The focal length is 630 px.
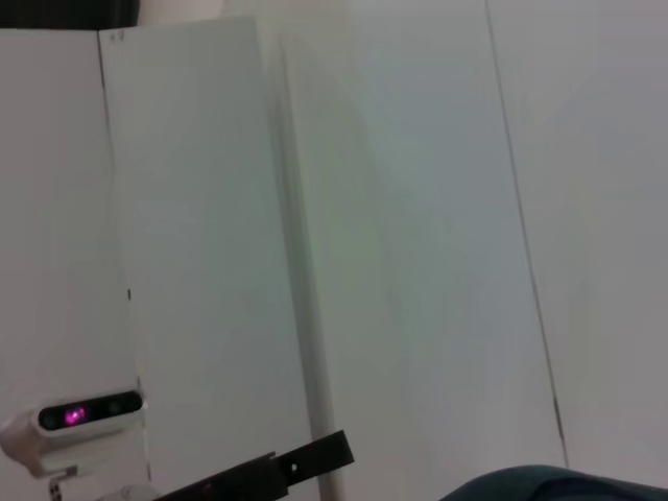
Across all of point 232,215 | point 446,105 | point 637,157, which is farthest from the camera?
point 232,215

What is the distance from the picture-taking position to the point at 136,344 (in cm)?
129.0

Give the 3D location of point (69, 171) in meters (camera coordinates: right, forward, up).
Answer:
(-0.548, 1.286, 0.164)

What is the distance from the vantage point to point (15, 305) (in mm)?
1240

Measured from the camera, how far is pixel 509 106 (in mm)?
730

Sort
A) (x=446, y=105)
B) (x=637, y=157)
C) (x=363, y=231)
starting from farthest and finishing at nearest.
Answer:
(x=363, y=231), (x=446, y=105), (x=637, y=157)

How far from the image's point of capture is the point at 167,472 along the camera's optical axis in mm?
1289

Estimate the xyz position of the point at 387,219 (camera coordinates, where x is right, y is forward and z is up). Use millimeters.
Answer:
(75, 1023, 54)

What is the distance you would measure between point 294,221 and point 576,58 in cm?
84.2

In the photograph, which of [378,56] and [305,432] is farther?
[305,432]

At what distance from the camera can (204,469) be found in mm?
1306

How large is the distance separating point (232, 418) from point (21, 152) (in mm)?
683

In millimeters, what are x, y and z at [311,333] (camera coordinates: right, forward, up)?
(-66, 1393, -178)

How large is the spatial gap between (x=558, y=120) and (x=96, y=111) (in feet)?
3.238

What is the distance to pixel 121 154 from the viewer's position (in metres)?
1.312

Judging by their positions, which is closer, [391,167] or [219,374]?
[391,167]

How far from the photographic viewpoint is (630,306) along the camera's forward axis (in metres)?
0.606

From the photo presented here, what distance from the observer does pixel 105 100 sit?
4.320 ft

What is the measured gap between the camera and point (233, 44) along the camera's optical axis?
1383 mm

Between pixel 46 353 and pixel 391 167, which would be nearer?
pixel 391 167

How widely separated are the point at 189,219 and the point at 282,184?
0.722 feet

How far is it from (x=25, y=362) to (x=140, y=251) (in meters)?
0.302

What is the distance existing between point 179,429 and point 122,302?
284 millimetres
